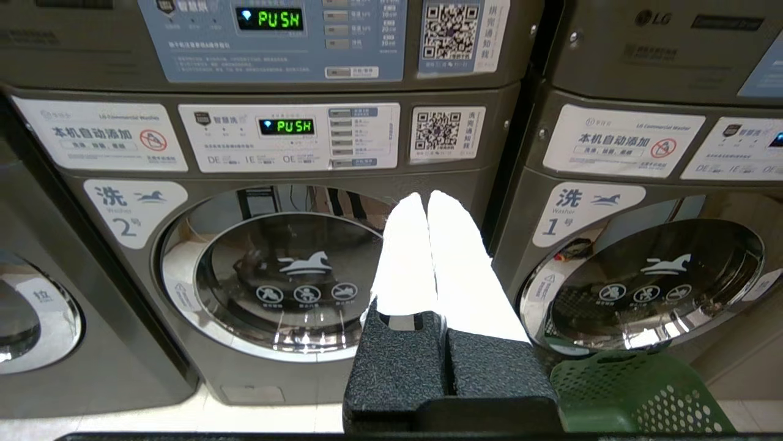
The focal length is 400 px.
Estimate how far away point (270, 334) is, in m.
0.878
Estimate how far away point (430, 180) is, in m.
0.619
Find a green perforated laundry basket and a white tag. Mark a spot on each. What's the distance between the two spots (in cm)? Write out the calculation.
Green perforated laundry basket: at (626, 391), depth ~ 113.3 cm
White tag: at (618, 143), depth ~ 56.0 cm
Difference across the image ~ 68.9 cm
Depth difference = 113.3 - 56.0 = 57.3 cm
Distance = sqrt(difference across the image**2 + depth difference**2) = sqrt(68.9**2 + 57.3**2) = 89.6 cm
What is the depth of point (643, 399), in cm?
112.3
